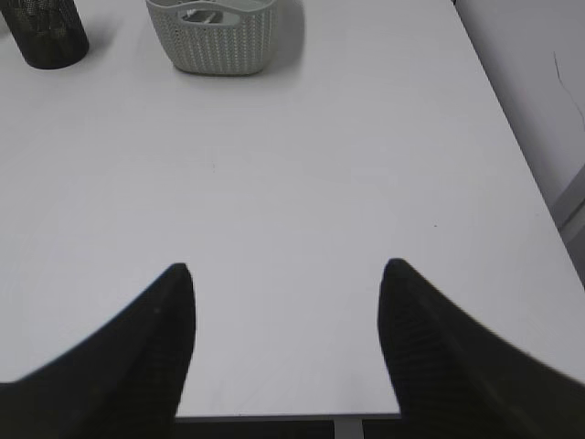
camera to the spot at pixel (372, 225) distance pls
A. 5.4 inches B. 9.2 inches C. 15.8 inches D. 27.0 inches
C
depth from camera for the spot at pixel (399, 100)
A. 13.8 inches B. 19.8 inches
B
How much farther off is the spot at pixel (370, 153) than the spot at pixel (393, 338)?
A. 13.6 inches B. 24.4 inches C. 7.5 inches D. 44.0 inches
A
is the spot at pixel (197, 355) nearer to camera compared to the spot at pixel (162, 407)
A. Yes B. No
B
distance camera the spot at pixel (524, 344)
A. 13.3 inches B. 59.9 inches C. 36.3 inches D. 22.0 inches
A
